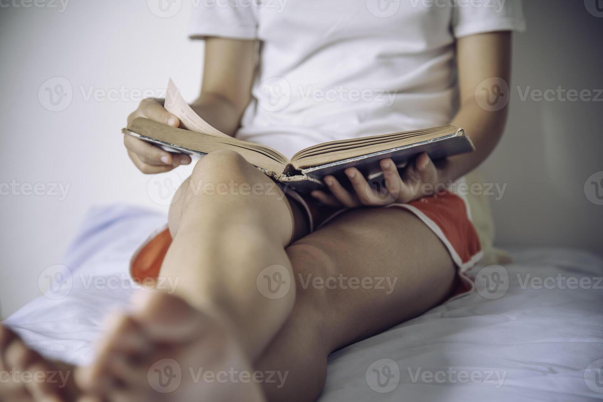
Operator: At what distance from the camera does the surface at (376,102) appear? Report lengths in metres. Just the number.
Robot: 0.680
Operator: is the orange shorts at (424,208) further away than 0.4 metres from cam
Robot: Yes.
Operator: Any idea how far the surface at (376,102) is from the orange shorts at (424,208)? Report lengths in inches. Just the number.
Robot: 6.5
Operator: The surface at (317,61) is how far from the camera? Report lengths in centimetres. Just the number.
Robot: 72.2
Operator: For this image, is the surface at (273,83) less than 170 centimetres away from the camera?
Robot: Yes.
